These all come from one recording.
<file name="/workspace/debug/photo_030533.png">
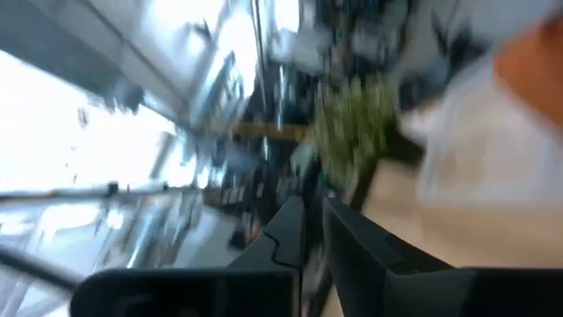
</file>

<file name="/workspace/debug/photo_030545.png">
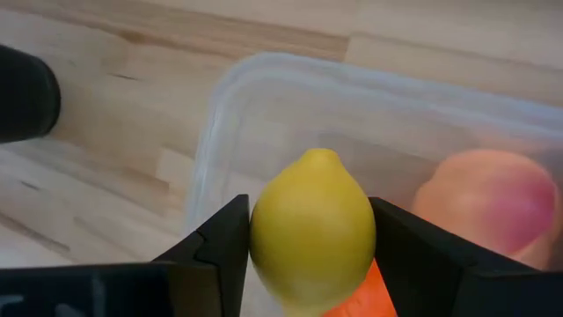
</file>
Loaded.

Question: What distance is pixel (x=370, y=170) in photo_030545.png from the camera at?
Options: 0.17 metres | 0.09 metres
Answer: 0.17 metres

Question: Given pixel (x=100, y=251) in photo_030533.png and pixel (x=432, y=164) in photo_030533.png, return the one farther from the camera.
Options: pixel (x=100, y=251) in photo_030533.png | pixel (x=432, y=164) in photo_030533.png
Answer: pixel (x=100, y=251) in photo_030533.png

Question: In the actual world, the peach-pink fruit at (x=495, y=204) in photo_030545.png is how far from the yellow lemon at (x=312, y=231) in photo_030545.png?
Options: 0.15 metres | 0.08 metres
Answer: 0.08 metres

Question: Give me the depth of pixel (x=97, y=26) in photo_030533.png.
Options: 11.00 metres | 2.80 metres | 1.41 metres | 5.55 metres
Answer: 2.80 metres

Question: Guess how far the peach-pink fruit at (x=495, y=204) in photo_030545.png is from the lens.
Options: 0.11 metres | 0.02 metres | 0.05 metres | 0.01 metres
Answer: 0.11 metres

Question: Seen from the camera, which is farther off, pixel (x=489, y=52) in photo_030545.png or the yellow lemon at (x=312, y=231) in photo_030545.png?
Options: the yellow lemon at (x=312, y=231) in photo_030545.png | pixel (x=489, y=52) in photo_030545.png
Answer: pixel (x=489, y=52) in photo_030545.png

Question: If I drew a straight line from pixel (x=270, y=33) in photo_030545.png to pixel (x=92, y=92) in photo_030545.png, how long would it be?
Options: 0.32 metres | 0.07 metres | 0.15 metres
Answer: 0.15 metres

